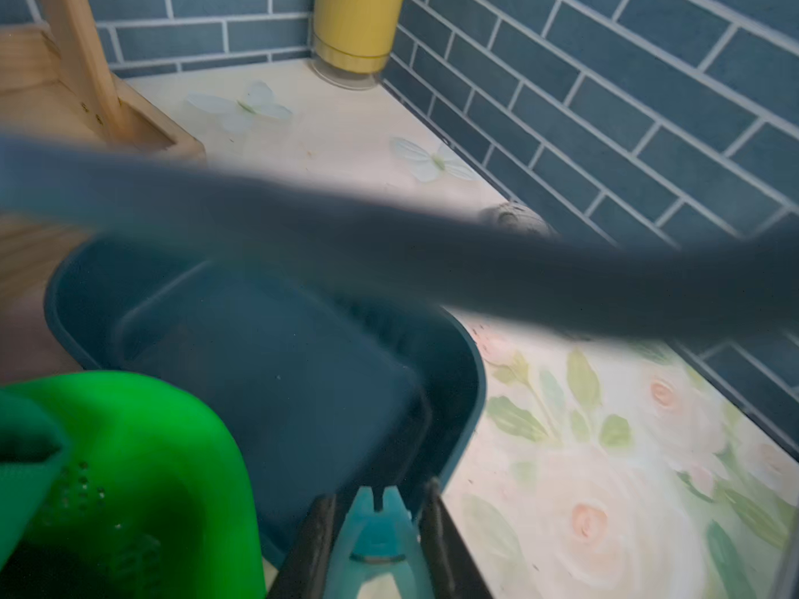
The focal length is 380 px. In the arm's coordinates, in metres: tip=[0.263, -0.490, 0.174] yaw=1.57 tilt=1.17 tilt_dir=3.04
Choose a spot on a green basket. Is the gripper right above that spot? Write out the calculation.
Green basket: at (135, 452)
Spot straight below the gripper: (377, 499)
Gap right in the image: about -0.083 m
Gap up in the image: about 0.029 m
Image right, in the arm's axes = (cos(yaw), sin(yaw)) = (cos(1.57), sin(1.57)) = (0.001, 1.000)
Image up, in the arm's axes = (-sin(yaw), cos(yaw)) = (-1.000, 0.001)
Move = gap right * image right + gap up * image up = -0.083 * (0.001, 1.000) + 0.029 * (-1.000, 0.001) = (-0.029, -0.083) m
Goal = tip + move = (0.263, -0.490) + (-0.029, -0.083) = (0.234, -0.573) m
Distance to move = sqrt((-0.029)^2 + (-0.083)^2) = 0.088 m
Lined up (within 0.02 m)? 0.088 >= 0.02, so no
